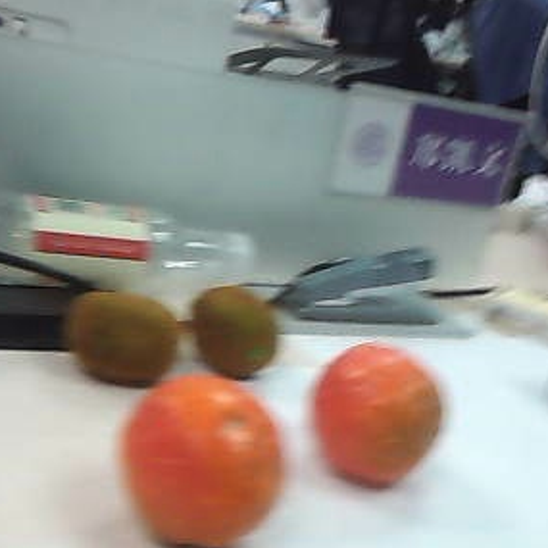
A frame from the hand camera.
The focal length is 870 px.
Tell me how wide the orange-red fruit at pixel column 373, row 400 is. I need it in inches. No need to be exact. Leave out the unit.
3
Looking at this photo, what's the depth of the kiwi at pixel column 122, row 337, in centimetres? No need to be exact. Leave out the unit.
51
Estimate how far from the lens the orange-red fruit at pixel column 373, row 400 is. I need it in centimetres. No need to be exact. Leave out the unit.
44
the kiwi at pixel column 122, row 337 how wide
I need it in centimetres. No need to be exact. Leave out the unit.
6
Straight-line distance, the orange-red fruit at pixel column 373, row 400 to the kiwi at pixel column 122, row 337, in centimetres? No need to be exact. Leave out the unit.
16
